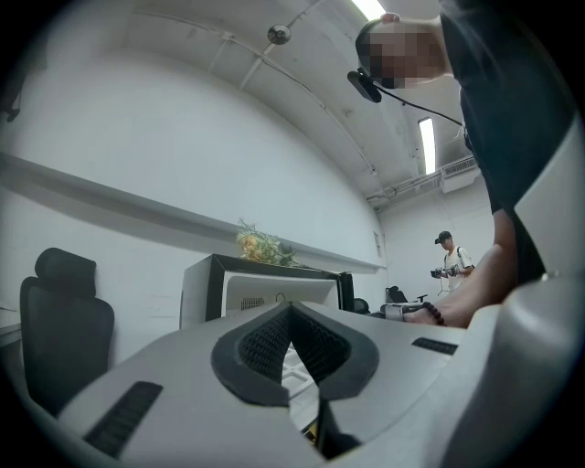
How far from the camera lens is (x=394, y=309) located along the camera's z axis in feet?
0.559

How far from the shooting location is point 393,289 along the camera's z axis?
2400 millimetres

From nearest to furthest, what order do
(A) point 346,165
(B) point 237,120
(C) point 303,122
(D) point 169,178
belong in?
(D) point 169,178 → (B) point 237,120 → (C) point 303,122 → (A) point 346,165

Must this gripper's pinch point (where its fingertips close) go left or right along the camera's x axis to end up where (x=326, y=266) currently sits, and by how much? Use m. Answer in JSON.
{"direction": "right", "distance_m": 0.371}

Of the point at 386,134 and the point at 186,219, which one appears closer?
the point at 186,219

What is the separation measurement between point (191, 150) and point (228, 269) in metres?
0.881

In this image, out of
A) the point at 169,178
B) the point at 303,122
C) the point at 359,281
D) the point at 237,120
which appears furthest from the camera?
the point at 359,281

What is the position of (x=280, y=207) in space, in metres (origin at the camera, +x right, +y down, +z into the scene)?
(-0.076, -0.192, 1.031)

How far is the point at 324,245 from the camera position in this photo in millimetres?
1285

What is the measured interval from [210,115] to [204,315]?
1.296m

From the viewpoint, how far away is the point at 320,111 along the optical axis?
1.378 metres

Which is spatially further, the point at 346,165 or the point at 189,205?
the point at 346,165

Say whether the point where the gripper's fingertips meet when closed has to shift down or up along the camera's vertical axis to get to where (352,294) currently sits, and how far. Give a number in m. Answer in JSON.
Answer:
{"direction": "down", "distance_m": 0.153}

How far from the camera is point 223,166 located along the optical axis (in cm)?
78.8

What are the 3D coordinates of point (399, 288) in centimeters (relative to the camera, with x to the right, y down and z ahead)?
(238.7, 120.3, 242.3)

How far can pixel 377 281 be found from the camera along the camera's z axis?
229.2cm

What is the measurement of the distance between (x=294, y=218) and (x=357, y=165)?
1855 mm

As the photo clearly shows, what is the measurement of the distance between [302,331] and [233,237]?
0.850 metres

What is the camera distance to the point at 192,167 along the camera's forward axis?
2.119ft

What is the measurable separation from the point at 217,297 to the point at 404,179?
362.5 centimetres

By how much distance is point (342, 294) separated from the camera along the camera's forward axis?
16.90 inches

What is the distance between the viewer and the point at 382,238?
9.761 ft

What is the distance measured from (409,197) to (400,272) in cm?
186.3

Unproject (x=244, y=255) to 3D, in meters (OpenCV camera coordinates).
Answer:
(-0.106, 0.052, 0.309)

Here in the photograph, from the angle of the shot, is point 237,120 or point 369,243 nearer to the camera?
point 237,120

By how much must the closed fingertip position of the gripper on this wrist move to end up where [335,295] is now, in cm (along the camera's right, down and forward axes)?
(14.4, 15.5, 31.4)

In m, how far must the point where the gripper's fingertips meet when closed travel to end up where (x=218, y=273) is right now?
0.134
